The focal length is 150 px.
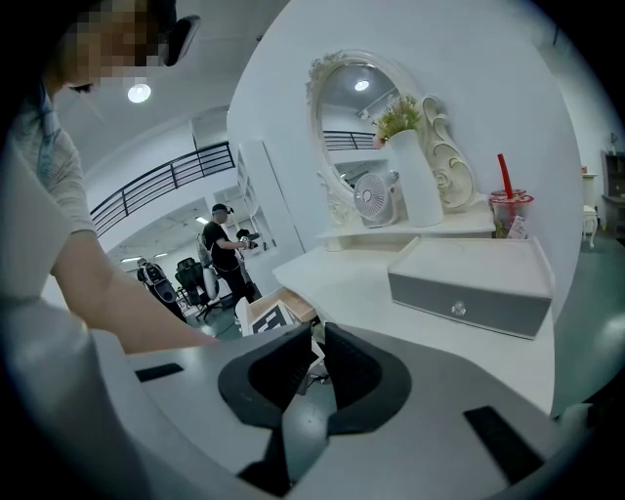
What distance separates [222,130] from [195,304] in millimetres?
4428

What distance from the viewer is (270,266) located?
55.99 inches

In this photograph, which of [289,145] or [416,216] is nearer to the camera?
[416,216]

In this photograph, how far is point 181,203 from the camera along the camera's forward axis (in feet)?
8.699

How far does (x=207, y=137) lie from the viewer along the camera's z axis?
2.904 meters

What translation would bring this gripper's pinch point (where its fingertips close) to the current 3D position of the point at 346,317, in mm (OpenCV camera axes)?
(71, 82, 173)

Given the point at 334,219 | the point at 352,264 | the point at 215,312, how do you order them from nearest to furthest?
the point at 352,264
the point at 334,219
the point at 215,312

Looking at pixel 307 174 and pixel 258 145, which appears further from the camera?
pixel 258 145

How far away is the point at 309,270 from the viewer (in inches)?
24.75

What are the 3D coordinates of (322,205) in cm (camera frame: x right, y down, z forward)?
(4.9, -28.0, 87.9)

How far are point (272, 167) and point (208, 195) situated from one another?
2.634 m

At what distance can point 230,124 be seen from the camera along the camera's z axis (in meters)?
2.091

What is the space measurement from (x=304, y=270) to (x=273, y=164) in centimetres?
118.2

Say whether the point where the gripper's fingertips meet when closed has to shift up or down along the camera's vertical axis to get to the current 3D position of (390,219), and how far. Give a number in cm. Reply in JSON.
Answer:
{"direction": "up", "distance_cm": 15.7}

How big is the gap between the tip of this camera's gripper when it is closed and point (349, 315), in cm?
20.8

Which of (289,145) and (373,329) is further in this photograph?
(289,145)

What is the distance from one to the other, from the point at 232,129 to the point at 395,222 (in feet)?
10.621

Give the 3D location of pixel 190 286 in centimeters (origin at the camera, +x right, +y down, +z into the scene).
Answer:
(-212.5, 60.9, 206.1)

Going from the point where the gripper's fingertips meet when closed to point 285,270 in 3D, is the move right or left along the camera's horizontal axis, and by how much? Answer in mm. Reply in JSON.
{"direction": "left", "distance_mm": 142}

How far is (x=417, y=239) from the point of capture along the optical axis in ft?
0.952

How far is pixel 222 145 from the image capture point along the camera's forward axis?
9.661 ft

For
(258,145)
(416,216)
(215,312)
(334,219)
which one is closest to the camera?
(416,216)

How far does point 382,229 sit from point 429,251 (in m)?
0.233

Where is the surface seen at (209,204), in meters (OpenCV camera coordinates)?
(-2.449, -1.086, 2.926)

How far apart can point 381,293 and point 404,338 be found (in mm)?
128

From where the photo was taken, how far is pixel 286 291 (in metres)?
0.726

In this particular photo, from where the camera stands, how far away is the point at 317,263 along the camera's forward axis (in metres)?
0.666
